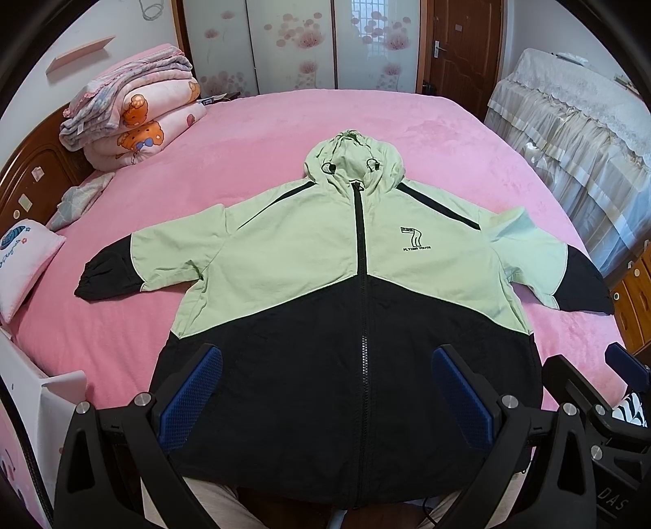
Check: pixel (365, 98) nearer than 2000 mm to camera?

Yes.

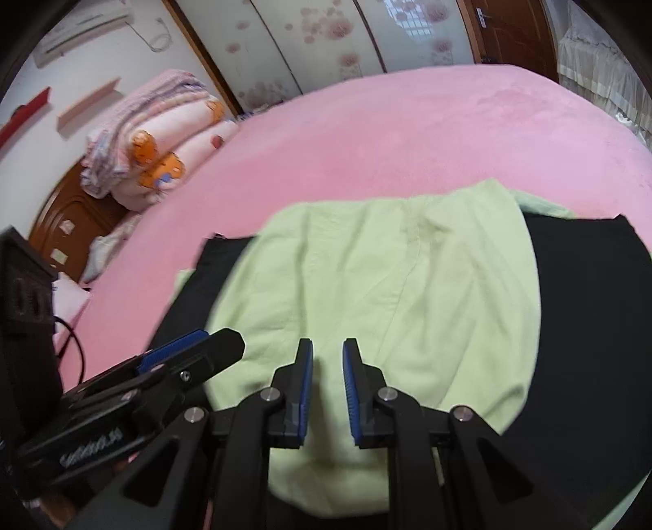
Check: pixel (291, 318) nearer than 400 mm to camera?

Yes.

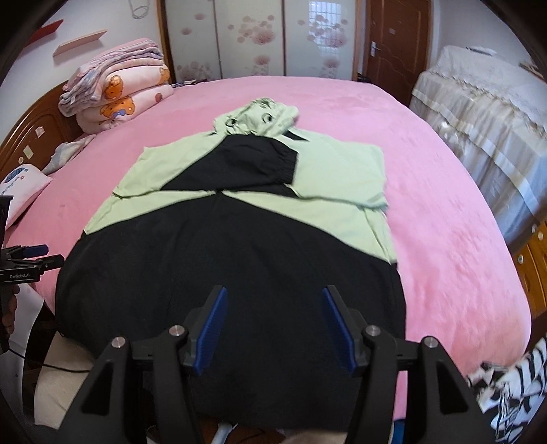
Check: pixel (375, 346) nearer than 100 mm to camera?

Yes.

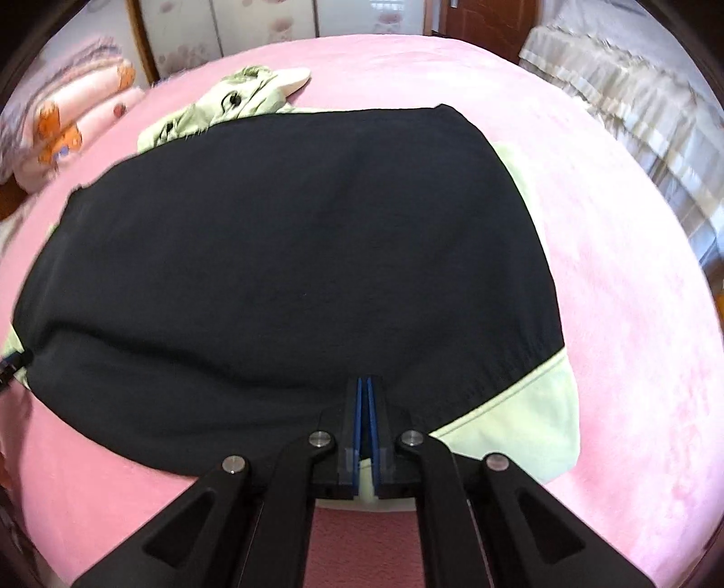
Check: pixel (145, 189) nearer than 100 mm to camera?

No.

